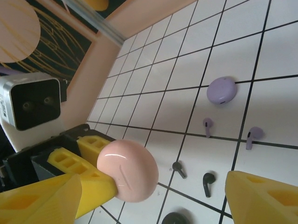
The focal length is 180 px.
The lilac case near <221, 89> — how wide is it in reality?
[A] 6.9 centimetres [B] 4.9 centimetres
[B]
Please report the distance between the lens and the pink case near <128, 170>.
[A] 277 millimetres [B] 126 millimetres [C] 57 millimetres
[B]
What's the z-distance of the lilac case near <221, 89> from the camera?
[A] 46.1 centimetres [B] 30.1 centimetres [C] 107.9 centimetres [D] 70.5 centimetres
[B]
